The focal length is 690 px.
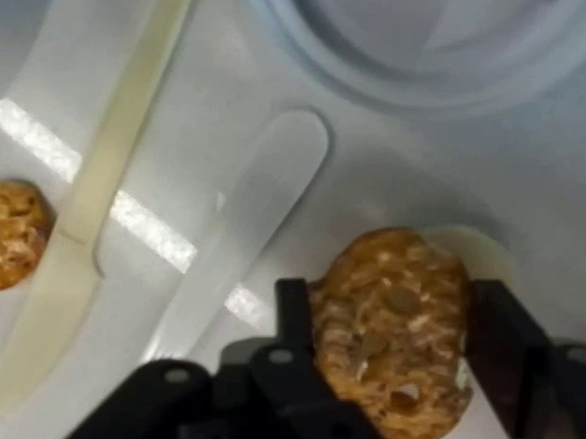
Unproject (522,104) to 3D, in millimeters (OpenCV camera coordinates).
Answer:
(58, -29, 178)

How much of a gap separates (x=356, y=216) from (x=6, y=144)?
97mm

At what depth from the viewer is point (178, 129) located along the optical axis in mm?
181

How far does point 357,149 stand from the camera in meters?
0.18

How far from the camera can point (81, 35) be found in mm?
177

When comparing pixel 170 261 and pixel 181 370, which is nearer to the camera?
pixel 181 370

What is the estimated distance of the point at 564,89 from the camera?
0.582ft

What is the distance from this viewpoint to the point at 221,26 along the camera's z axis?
0.575ft

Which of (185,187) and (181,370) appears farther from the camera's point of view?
(185,187)

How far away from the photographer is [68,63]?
17.8 cm

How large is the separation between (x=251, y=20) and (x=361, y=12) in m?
0.03

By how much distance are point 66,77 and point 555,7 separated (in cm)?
12.2

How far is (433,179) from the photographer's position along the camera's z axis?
18.3 centimetres

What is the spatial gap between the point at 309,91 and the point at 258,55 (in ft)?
0.05

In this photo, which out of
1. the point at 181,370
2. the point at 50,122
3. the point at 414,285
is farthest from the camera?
the point at 50,122

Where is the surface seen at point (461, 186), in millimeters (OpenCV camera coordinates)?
(44, -9, 183)

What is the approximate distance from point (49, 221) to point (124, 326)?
0.04m

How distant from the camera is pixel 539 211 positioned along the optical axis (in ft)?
0.60

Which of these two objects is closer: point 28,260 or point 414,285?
point 414,285

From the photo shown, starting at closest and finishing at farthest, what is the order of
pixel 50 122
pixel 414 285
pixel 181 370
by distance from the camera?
pixel 181 370 → pixel 414 285 → pixel 50 122

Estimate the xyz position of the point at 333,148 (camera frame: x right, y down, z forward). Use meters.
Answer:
(0.010, -0.018, 0.182)

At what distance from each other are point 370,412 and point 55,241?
9.7cm

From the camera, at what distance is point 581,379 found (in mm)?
119
